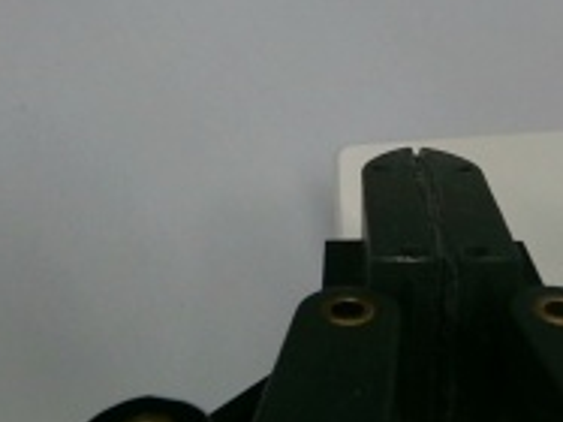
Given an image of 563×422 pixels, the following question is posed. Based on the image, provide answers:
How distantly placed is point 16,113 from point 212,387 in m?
0.11

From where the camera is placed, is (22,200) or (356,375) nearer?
(356,375)

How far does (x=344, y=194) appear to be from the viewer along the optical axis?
14.0 cm

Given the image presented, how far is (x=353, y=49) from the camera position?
0.661 feet

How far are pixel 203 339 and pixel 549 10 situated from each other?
5.77 inches

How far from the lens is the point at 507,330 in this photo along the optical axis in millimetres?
70

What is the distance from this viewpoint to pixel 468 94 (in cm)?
18.7

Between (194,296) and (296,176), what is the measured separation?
4.2 centimetres

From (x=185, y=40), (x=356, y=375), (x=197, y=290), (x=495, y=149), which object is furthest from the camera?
(x=185, y=40)

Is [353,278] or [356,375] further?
[353,278]

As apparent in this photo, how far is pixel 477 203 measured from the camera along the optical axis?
0.289 feet

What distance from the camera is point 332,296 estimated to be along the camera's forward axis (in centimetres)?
7.4

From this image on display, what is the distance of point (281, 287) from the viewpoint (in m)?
0.16

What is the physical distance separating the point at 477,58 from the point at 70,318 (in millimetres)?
134

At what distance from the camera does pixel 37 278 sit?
0.18 metres

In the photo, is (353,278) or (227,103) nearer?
(353,278)

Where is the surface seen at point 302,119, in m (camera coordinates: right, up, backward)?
(0.007, 0.027, -0.190)

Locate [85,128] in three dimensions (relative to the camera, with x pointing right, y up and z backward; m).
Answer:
(-0.057, 0.025, -0.199)

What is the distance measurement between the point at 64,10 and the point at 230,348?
0.449 ft

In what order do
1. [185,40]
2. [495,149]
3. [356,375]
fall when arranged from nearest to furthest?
[356,375]
[495,149]
[185,40]

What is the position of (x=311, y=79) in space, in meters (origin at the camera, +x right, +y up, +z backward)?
(0.010, 0.040, -0.198)

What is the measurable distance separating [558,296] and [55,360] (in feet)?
0.42

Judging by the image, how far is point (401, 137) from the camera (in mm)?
182
